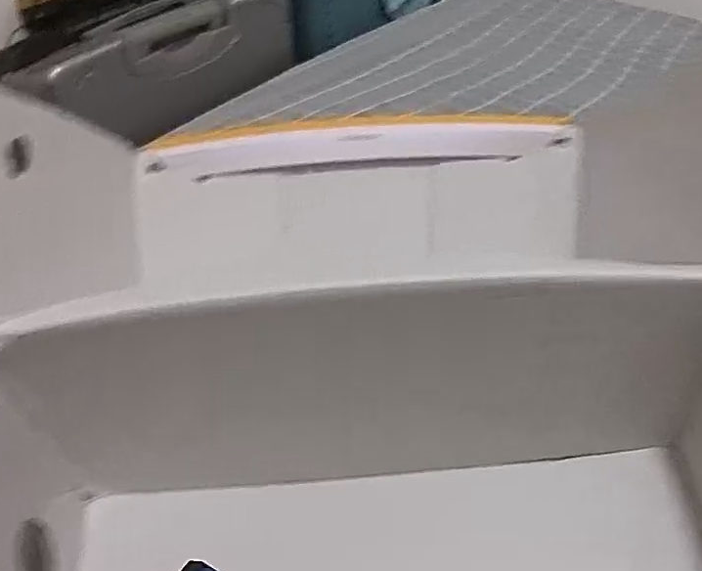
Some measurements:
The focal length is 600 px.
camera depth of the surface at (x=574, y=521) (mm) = 261
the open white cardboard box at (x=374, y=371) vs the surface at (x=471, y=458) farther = surface at (x=471, y=458)
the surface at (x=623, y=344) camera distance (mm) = 239
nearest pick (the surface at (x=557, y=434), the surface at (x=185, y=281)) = surface at (x=557, y=434)
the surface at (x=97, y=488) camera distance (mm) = 293
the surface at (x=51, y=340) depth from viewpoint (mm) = 229
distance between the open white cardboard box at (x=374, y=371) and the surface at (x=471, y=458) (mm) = 81
